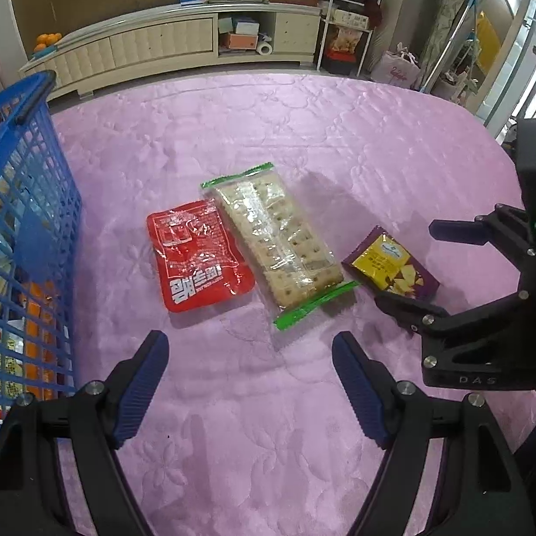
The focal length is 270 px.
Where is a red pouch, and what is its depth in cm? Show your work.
Position in the image: (197, 261)
Edges: (156, 267), (234, 243)
Size in the image = sqrt((234 - 156)^2 + (267 - 243)^2) = 82 px
True size ≈ 5.5 cm
Depth = focal length * true size / size in the image = 270 * 5.5 / 82 = 18.1 cm
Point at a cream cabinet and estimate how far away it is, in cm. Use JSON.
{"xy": [158, 53], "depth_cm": 101.8}
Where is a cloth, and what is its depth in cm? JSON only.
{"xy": [288, 144], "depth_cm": 24.7}
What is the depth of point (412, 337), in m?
0.161
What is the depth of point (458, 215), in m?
0.223
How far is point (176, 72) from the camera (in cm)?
116.4
